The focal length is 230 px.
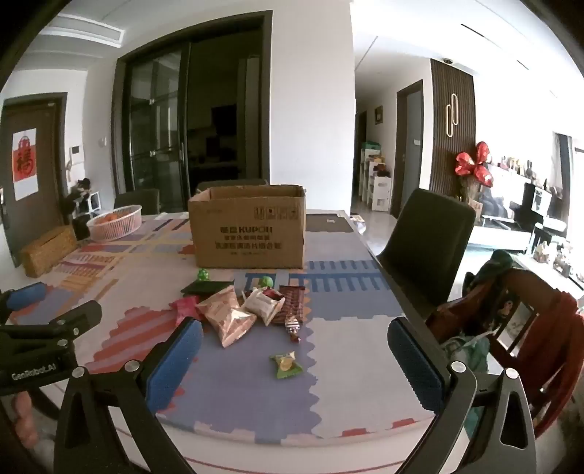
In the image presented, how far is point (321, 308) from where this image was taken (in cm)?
35.6

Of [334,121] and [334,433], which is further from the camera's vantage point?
[334,121]

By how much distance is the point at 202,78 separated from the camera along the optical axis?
1.372 m

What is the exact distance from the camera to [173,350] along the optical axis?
0.237 feet

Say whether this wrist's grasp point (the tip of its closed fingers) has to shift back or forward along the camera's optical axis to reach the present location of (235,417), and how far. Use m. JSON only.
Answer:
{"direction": "forward", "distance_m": 0.052}

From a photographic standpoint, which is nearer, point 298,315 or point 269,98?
point 298,315

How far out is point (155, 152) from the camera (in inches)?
62.90

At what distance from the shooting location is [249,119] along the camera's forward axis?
1.515m

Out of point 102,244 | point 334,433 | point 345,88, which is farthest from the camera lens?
point 345,88

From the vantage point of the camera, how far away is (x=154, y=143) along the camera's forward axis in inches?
61.47

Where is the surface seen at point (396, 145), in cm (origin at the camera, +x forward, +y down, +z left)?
(307.4, -170.3, -163.6)

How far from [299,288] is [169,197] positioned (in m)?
1.898

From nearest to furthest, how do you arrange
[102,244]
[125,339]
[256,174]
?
1. [125,339]
2. [102,244]
3. [256,174]

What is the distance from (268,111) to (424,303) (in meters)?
1.488

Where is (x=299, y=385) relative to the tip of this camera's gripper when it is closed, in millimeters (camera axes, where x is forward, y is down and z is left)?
(96, 118, -3)

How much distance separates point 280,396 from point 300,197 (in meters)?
0.321

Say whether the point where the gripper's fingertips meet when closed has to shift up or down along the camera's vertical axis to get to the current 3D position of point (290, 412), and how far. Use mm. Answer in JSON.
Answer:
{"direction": "down", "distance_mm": 132}

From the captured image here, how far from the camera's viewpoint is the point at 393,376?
22.6 centimetres

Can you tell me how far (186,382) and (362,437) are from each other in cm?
20.6

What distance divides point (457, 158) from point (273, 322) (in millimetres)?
2755

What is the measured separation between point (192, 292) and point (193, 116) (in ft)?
5.961

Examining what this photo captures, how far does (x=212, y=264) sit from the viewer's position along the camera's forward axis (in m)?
0.459

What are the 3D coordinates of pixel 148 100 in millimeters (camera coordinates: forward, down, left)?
(1366, -1370, 1330)

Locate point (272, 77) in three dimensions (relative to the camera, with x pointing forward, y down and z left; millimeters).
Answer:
(1235, -1229, 164)

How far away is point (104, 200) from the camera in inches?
64.95

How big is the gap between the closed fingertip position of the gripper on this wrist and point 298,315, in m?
0.209

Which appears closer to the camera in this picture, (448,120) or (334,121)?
(334,121)
